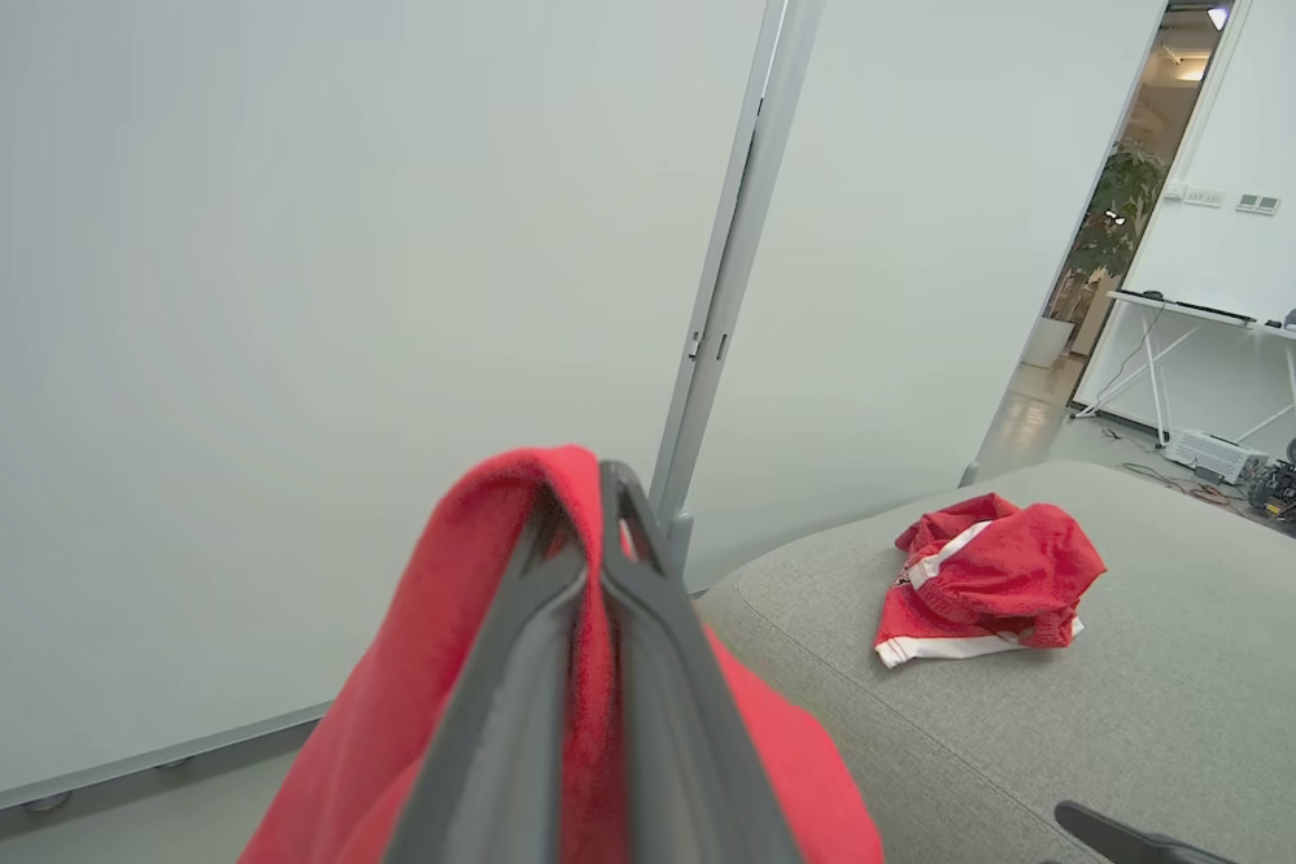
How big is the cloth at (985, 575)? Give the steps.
Actual size ≈ 12.4 cm
Opposite edges: (976, 498), (995, 652)
Size in pixels = sqrt((995 - 976)^2 + (652 - 498)^2) = 155 px
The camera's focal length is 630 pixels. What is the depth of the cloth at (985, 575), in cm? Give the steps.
Distance from the camera = focal length * actual size / size in pixels = 630 * 12.4 / 155 = 50.4 cm
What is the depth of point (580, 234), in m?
0.624
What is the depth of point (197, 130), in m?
0.412
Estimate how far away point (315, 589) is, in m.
0.612
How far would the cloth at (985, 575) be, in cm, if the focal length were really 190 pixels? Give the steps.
Distance from the camera = focal length * actual size / size in pixels = 190 * 12.4 / 155 = 15.2 cm
